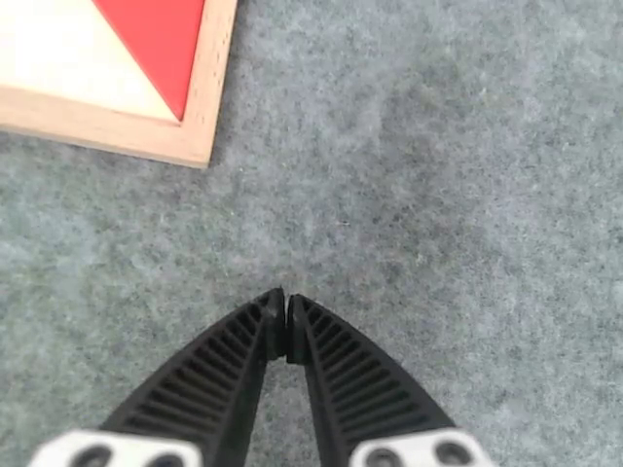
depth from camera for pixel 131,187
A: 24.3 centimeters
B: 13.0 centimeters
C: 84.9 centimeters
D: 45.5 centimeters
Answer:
B
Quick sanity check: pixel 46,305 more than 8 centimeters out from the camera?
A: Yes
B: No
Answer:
A
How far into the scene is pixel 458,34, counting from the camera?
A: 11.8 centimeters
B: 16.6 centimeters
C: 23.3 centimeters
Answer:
B
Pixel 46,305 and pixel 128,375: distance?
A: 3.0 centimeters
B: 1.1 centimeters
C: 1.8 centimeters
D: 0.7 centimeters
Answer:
A
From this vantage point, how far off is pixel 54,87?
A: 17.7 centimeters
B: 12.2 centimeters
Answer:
B
